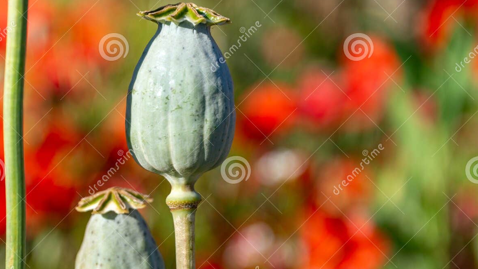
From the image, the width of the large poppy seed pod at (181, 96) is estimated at 2.7 centimeters.
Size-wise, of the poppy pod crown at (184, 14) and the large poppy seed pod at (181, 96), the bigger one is the large poppy seed pod.
